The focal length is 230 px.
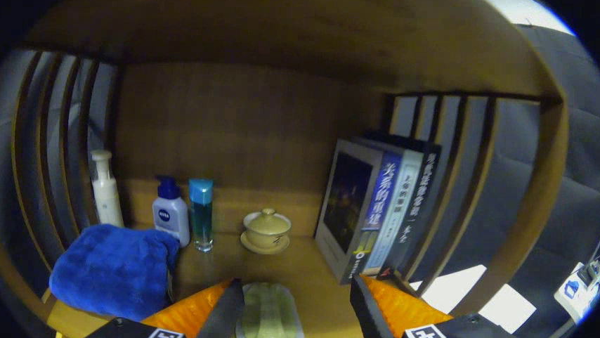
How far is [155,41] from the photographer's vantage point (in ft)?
0.727

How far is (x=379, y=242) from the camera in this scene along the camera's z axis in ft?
0.883

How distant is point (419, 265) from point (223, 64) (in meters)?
0.493

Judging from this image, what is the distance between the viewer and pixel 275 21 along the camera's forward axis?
7.66 inches

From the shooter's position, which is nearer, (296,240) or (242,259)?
(242,259)

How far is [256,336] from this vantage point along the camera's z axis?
0.507ft

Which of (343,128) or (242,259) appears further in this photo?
(343,128)

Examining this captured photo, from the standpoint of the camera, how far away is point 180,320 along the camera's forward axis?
7.4 cm

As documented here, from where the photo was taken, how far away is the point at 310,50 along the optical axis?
27.0 centimetres

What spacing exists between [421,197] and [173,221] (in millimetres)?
368

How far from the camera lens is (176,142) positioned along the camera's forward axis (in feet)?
1.175

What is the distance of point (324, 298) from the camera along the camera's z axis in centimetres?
26.5

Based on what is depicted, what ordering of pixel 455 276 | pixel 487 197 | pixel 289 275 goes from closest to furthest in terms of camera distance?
pixel 289 275 → pixel 455 276 → pixel 487 197

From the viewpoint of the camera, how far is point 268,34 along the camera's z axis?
22.9cm

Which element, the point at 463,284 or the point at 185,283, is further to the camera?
the point at 463,284

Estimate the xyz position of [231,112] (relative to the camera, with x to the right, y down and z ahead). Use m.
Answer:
(-0.116, -0.111, 0.363)

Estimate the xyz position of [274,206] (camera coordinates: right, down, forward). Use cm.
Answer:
(-4.9, 8.1, 42.4)

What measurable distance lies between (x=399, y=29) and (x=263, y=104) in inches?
10.30

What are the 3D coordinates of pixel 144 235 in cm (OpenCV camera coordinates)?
(-20.5, 9.6, 23.2)

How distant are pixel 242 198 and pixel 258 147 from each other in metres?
0.114

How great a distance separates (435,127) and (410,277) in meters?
0.262

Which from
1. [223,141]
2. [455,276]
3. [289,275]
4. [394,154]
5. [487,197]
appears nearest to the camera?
[394,154]

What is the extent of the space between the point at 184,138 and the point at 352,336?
1.414 ft
